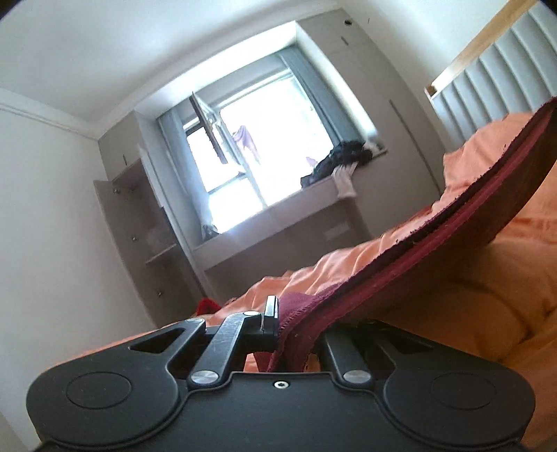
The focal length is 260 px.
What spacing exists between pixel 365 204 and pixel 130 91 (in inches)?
103.59

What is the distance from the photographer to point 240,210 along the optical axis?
2850mm

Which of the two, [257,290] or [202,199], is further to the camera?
[202,199]

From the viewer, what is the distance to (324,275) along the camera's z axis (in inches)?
32.05

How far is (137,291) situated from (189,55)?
2376 mm

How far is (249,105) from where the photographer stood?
2899 millimetres

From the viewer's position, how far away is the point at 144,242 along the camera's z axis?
2.40m

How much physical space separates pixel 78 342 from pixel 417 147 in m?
3.02

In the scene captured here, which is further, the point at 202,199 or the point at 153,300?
the point at 202,199

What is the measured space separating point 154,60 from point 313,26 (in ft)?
5.29

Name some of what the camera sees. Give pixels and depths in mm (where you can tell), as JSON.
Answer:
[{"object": "orange bedspread", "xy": [505, 306]}, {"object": "open cupboard", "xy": [139, 223], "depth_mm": 2447}, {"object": "dark red knitted garment", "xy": [435, 223]}]

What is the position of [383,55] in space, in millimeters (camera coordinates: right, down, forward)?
(968, -1804, 1900)

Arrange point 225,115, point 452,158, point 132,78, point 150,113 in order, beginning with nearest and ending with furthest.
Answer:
point 452,158, point 132,78, point 150,113, point 225,115

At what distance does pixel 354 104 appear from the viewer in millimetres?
2094

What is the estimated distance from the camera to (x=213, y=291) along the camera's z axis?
2169 millimetres

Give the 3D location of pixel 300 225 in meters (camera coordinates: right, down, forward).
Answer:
(0.177, -0.156, 2.624)

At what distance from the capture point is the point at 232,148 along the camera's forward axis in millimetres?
2754

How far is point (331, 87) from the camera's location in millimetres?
2330
